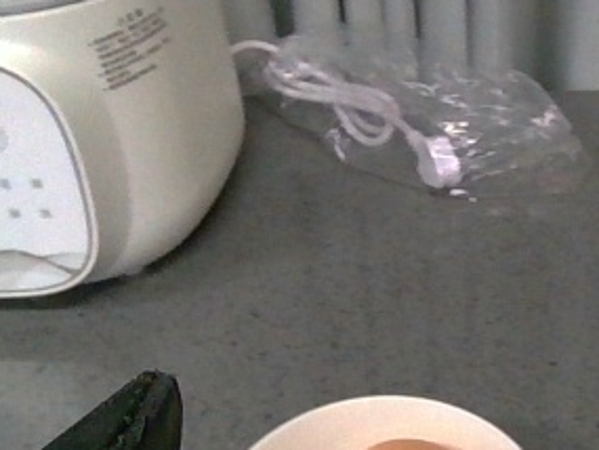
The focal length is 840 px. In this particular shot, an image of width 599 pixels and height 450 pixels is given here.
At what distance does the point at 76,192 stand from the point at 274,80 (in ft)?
0.858

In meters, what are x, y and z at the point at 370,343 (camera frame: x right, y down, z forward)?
(0.037, 0.060, 0.425)

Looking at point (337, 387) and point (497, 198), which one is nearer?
point (337, 387)

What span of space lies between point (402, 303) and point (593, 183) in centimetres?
17.1

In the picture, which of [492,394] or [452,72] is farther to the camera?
[452,72]

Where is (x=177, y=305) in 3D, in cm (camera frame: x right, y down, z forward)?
(-6.4, 4.4, 47.0)

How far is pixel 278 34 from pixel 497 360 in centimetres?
36.7

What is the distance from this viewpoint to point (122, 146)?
1.406 ft

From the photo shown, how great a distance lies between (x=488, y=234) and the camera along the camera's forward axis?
1.617 feet

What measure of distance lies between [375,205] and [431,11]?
0.180 meters

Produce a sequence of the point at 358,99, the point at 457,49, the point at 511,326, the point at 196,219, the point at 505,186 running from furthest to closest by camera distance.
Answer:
the point at 457,49
the point at 358,99
the point at 505,186
the point at 196,219
the point at 511,326

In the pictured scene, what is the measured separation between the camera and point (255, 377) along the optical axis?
41.5 cm

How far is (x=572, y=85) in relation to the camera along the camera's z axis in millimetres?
651

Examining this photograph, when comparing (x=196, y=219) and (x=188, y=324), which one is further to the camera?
(x=196, y=219)

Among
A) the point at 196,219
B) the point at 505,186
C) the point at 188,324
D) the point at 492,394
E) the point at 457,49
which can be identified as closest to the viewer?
the point at 492,394

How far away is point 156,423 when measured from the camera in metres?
0.096

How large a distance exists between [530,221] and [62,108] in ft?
0.890

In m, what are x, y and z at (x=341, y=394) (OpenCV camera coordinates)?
(0.021, 0.080, 0.397)

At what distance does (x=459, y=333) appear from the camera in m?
0.422

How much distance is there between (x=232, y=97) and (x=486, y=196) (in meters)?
0.171

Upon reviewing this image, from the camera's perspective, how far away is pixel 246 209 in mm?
546

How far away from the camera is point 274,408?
39.6 cm

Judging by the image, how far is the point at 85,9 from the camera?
0.394 meters
